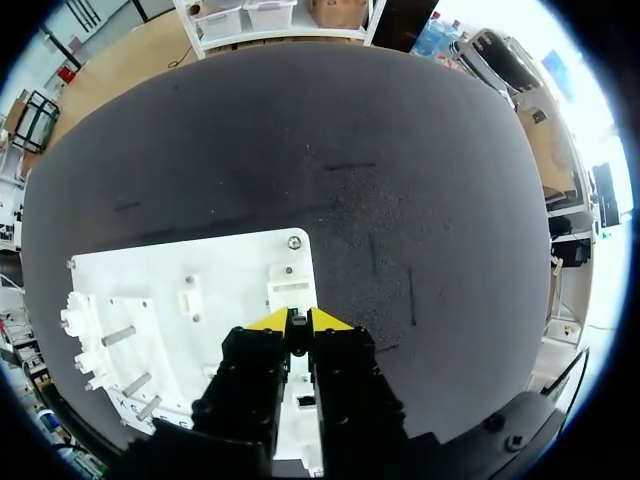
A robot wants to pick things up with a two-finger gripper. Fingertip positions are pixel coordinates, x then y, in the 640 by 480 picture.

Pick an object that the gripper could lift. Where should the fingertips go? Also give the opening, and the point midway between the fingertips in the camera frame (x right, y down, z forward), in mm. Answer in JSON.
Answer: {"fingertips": [[174, 298], [211, 302]], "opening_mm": 34, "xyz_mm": [-89, 51, 139]}

